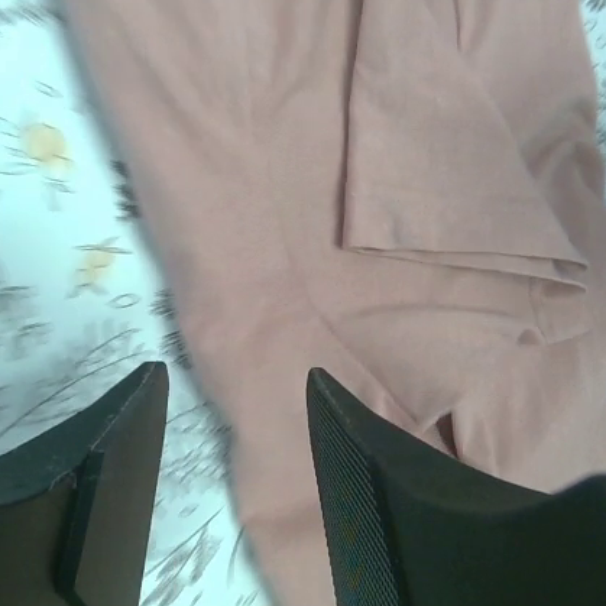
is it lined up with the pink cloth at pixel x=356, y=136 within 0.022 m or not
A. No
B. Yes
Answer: A
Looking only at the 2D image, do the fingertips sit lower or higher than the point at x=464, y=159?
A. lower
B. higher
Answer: A
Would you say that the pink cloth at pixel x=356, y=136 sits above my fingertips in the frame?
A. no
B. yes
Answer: B
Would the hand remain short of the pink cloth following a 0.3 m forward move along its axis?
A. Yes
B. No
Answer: B
